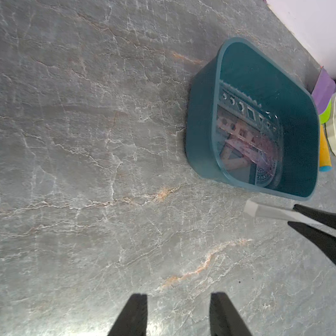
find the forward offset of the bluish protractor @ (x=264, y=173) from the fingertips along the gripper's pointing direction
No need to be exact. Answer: 28 cm
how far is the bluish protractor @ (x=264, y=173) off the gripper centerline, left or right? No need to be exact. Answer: right by 16 cm
